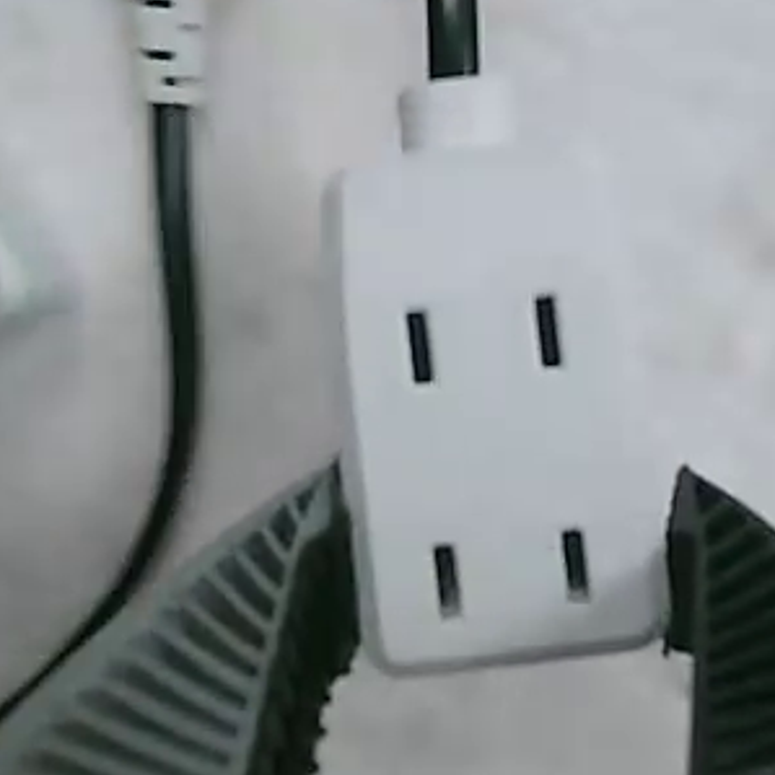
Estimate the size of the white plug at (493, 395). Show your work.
Real size ≈ 5.5 cm
Endpoints: (455, 81), (526, 660)
Apparent size = √((526 - 455)² + (660 - 81)²) = 583 px
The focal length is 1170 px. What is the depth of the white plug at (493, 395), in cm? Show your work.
Distance = focal length · real size / apparent size = 1170 · 5.5 / 583 = 11.0 cm
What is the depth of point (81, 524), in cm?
17.5
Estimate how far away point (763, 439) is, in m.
0.170
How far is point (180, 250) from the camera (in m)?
0.167
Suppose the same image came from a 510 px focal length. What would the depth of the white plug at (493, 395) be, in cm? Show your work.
Distance = focal length · real size / apparent size = 510 · 5.5 / 583 = 4.8 cm
